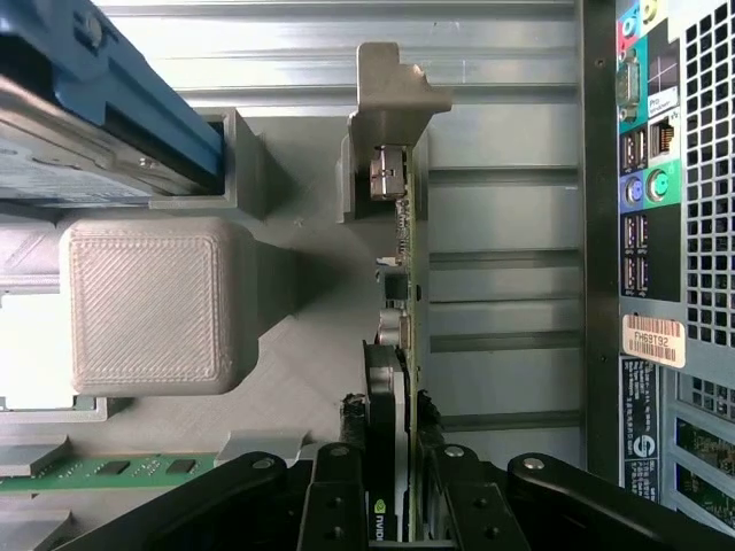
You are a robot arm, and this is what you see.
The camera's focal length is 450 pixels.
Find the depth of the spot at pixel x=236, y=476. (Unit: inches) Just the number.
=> 3.7
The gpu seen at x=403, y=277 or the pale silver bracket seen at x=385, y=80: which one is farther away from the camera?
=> gpu
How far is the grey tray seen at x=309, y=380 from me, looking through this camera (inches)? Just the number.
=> 8.3
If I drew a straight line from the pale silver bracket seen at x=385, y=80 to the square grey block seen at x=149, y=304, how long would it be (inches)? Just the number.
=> 3.1
